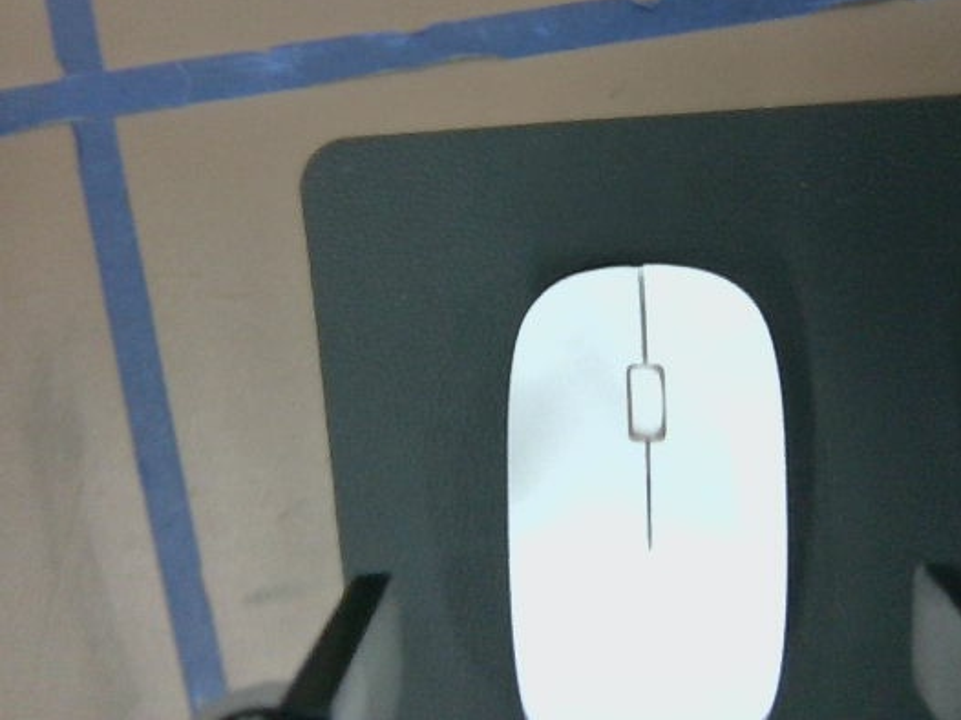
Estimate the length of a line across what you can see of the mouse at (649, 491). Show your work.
Real size ≈ 6.0 cm
Opposite edges: (506, 491), (786, 491)
Size in pixels = 786 − 506 = 280 px
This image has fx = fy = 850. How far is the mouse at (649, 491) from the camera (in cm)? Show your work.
Distance from the camera = focal length × real size ÷ size in pixels = 850 × 6.0 ÷ 280 = 18.2 cm
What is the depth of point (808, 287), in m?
0.193
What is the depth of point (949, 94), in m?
0.188
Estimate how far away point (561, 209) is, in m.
0.190
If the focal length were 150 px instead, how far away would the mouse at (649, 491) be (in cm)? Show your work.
Distance from the camera = focal length × real size ÷ size in pixels = 150 × 6.0 ÷ 280 = 3.2 cm
